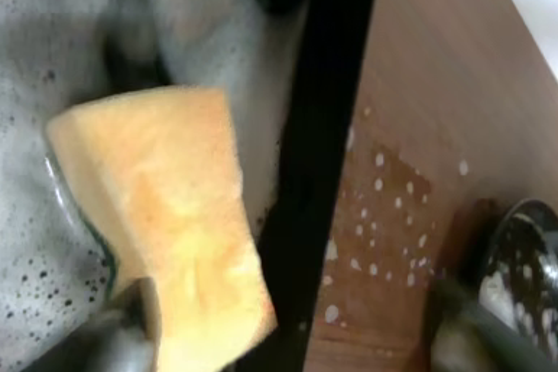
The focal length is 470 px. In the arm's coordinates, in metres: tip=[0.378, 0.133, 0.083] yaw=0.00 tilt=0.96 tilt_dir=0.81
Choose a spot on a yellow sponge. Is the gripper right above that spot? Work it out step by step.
Yellow sponge: pixel (168, 220)
Where the gripper would land: (100, 268)
Offset right in the image ≈ 0.006 m
Offset up in the image ≈ 0.016 m
Image right, in the arm's axes = (cos(yaw), sin(yaw)) = (cos(0.00), sin(0.00)) = (1.000, 0.000)
Image up, in the arm's axes = (-sin(yaw), cos(yaw)) = (0.000, 1.000)
Move = offset right * image right + offset up * image up = 0.006 * (1.000, 0.000) + 0.016 * (0.000, 1.000) = (0.006, 0.016) m
Target = tip + move = (0.378, 0.133) + (0.006, 0.016) = (0.384, 0.149) m
Distance to move = sqrt(0.006^2 + 0.016^2) = 0.017 m
Lined up (within 0.02 m)? 0.017 < 0.02, so yes
